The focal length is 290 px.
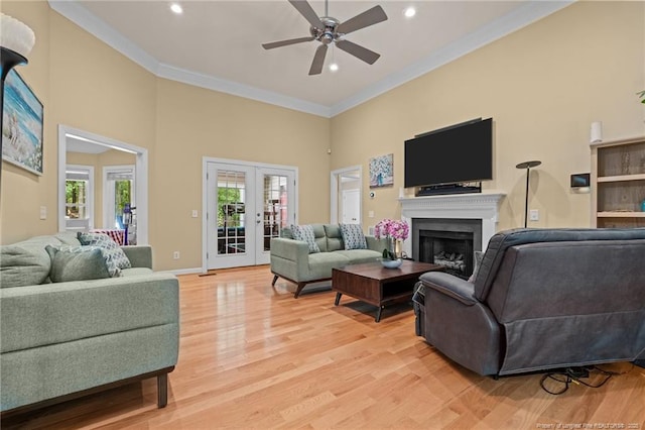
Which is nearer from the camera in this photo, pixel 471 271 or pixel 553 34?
pixel 553 34

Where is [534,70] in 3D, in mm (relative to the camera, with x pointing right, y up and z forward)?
(2592, 1767, 3566)

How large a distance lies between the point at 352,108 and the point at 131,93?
405 cm

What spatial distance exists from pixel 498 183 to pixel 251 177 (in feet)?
14.2

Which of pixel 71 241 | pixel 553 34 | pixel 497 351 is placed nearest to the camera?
pixel 497 351

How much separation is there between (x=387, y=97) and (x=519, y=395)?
16.4 feet

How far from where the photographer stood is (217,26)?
389cm

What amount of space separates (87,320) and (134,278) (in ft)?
0.86

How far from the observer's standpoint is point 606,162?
9.51 feet

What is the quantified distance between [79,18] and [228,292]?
3793 millimetres

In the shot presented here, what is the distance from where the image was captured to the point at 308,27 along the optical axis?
3.97m

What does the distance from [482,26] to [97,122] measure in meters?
5.24

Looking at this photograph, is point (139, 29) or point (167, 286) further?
point (139, 29)

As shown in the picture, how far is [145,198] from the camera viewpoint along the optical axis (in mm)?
4688

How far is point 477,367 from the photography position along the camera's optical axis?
1796mm

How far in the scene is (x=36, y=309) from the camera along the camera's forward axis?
130 cm

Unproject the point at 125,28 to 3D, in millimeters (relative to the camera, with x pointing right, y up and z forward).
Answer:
(-2653, 2504, 3932)

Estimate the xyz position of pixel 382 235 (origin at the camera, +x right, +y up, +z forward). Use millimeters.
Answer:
(738, -254, 3592)

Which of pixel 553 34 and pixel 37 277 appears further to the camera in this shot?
pixel 553 34

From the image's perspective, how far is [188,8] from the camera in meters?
3.53

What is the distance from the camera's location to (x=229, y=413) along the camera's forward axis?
5.19 feet

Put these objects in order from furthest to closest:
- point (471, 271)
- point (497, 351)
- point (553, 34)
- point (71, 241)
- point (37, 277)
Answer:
1. point (471, 271)
2. point (553, 34)
3. point (71, 241)
4. point (497, 351)
5. point (37, 277)

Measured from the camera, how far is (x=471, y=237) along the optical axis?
13.7 ft
